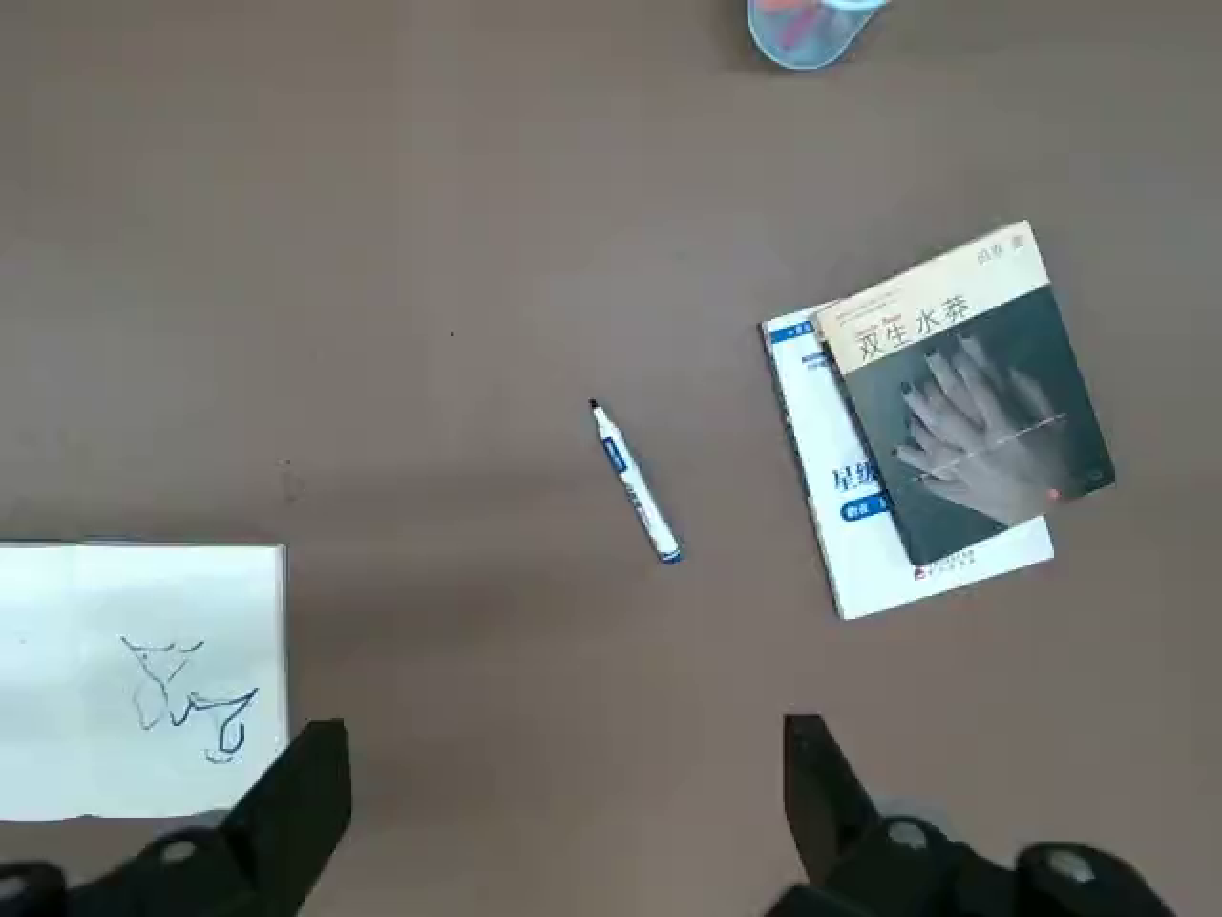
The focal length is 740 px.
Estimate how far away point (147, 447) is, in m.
0.549
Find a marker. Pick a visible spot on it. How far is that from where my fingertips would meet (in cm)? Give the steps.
Where the fingertips would meet: at (572, 721), depth: about 15.6 cm
Marker: at (625, 467), depth: about 55.3 cm
Ahead = object depth - fingertip depth = 55.3 - 15.6 = 39.7 cm
Right of the fingertips: about 1.7 cm
Down from the fingertips: about -5.1 cm
Total distance = sqrt(ahead^2 + right^2 + down^2) = sqrt(39.7^2 + 1.7^2 + (-5.1)^2) = 40.1 cm
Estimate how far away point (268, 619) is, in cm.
55.6
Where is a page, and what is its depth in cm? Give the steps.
Position in the image: (180, 625)
Opposite edges: (181, 547), (181, 814)
Apparent size = 814 - 547 = 267 px
True size: about 20.8 cm
Distance = focal length * true size / apparent size = 740 * 20.8 / 267 = 57.6 cm
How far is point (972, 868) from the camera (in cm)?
9.5
